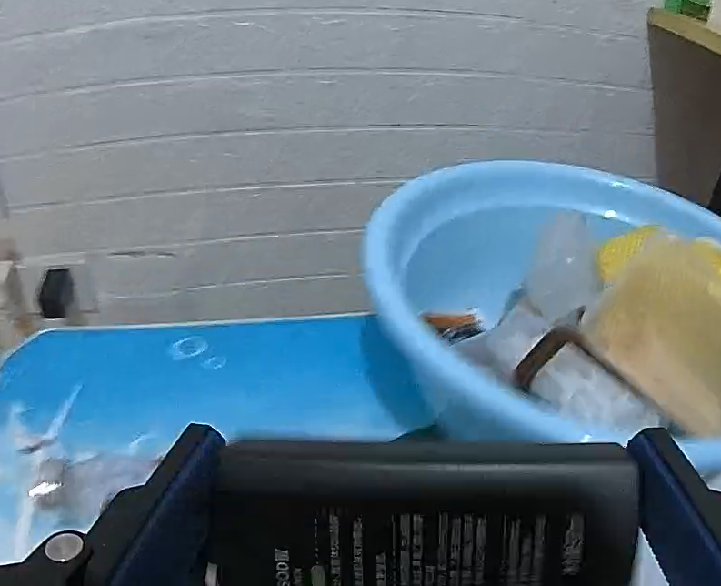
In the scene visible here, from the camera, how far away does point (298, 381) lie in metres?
0.322

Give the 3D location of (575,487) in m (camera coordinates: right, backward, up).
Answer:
(0.038, -0.091, -0.035)

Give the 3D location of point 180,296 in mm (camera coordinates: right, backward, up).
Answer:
(-266, -793, -6)

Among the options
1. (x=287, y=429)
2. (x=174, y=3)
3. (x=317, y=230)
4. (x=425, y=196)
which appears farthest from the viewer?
(x=317, y=230)

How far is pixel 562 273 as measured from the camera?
0.866 ft

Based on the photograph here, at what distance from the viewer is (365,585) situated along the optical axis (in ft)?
0.301

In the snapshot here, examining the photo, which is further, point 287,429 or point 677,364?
point 287,429

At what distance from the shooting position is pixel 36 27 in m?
0.526

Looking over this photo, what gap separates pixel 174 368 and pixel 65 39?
0.468m

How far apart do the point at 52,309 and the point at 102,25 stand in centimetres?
38.2

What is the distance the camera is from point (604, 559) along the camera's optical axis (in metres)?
0.088

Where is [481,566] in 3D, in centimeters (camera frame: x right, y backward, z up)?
(2.1, -9.0, -4.9)

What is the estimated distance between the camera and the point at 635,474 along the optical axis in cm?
9.1

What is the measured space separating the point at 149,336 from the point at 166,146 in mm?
388

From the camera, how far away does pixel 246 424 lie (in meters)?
0.293

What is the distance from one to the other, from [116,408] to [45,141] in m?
0.485

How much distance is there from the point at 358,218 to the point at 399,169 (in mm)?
90

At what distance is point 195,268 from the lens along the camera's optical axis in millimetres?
768

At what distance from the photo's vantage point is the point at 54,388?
0.988 ft

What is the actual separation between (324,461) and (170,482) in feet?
0.092

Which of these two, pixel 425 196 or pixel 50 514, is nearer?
pixel 50 514

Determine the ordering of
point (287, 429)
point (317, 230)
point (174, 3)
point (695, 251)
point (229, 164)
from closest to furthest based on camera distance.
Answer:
point (695, 251), point (287, 429), point (174, 3), point (229, 164), point (317, 230)

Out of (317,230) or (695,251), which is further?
(317,230)
